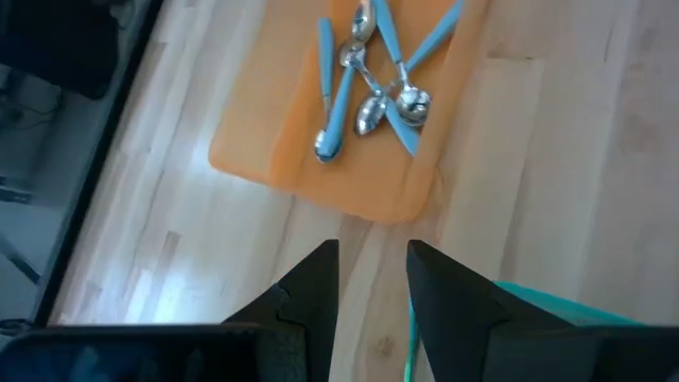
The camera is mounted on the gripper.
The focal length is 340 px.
From the viewpoint of this photo, point (x=342, y=190) is 31 cm away.
From the viewpoint of this photo, point (x=18, y=21) is 188 cm away.
From the viewpoint of this photo, point (x=588, y=291) is 21 cm away.
From the viewpoint of this photo, point (x=511, y=299) is 7 cm away.
